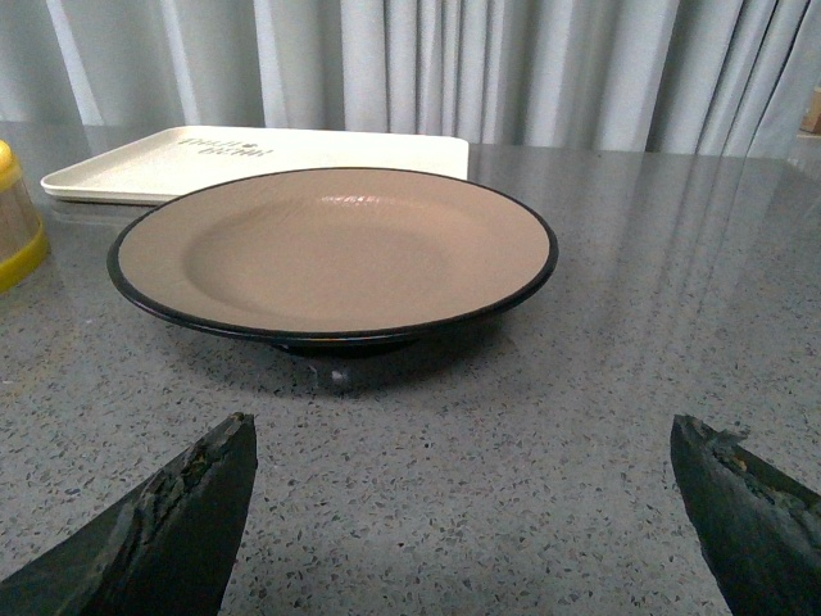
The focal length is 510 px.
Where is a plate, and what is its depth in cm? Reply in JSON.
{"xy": [309, 257], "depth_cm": 31.1}
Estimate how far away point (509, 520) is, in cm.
17.3
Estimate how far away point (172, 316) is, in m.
0.19
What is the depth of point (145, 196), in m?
0.44
